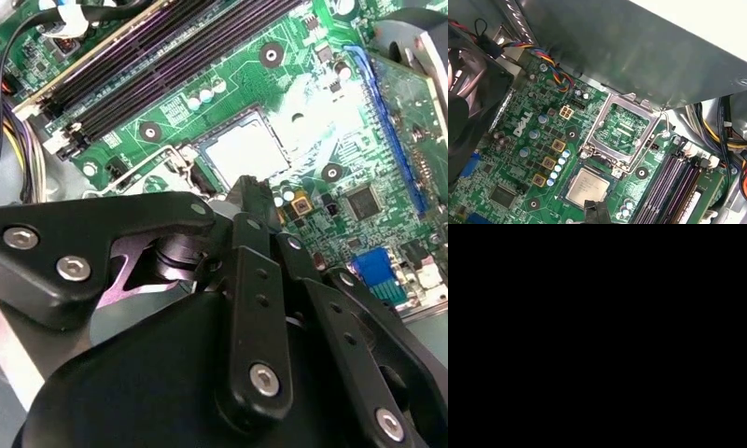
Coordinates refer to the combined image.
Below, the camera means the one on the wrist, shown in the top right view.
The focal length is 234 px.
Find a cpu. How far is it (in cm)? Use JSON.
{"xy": [587, 187], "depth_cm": 21.3}
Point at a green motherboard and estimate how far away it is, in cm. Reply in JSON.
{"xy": [520, 152], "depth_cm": 21.7}
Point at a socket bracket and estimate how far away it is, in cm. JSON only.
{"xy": [625, 129], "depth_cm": 22.2}
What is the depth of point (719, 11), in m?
0.082
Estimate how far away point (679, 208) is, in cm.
21.0
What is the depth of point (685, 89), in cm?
13.4
